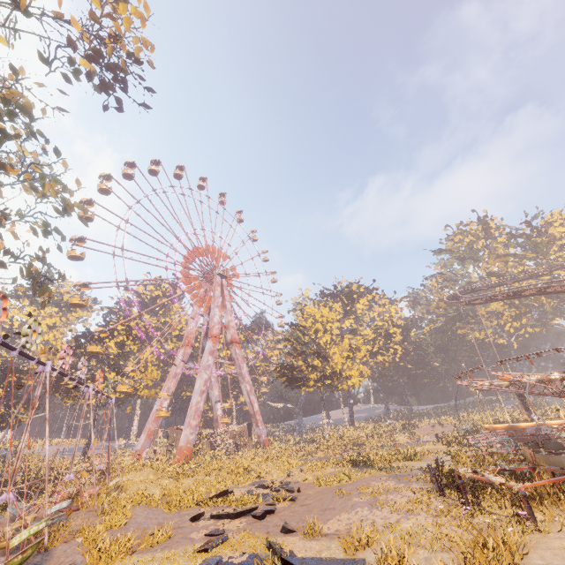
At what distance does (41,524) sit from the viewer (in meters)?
8.27

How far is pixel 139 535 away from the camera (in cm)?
1003

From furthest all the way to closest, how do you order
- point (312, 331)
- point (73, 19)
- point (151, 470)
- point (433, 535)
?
point (312, 331)
point (151, 470)
point (73, 19)
point (433, 535)

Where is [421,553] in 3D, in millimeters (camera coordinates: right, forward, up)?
(3140, 6379, -6110)

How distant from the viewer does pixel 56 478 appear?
2514cm

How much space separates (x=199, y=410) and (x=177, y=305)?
1754 inches

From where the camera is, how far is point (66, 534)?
11641 mm

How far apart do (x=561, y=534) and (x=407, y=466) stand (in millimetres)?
11277

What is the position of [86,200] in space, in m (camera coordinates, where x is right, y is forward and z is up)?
(-24.03, 34.72, 10.04)

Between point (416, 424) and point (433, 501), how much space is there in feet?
135

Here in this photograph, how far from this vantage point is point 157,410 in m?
34.0

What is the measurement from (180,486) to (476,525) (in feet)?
54.8

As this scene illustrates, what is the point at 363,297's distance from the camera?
61.4m

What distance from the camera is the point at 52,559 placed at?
353 inches

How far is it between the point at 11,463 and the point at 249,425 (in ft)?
94.1

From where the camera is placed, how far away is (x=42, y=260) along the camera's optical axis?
23.1m

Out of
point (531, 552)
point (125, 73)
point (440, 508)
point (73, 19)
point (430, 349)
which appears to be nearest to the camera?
point (531, 552)

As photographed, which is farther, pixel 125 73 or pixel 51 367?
pixel 125 73

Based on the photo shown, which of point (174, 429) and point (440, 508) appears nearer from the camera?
point (440, 508)

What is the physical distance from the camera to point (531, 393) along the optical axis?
11.2m

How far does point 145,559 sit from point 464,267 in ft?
246

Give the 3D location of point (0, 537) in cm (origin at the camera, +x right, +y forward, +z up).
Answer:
(-1009, 1011, -911)

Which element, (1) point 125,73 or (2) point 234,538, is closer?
(2) point 234,538
